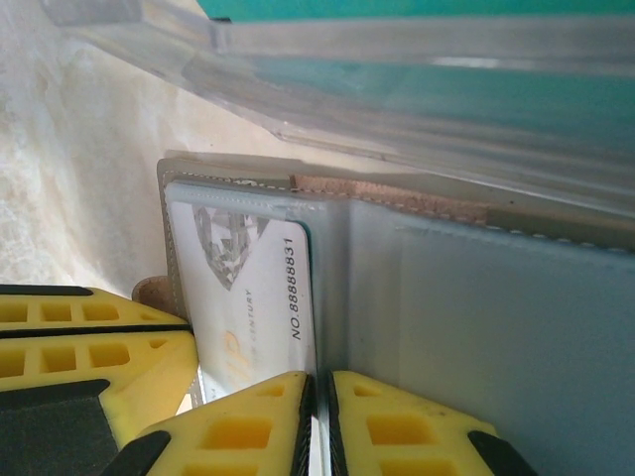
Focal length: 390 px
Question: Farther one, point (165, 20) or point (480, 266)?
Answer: Point (165, 20).

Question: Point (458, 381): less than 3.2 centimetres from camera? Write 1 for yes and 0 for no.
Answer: 0

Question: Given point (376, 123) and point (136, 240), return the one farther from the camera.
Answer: Point (136, 240).

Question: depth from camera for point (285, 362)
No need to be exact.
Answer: 9 centimetres.

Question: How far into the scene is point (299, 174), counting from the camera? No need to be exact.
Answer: 9 centimetres.

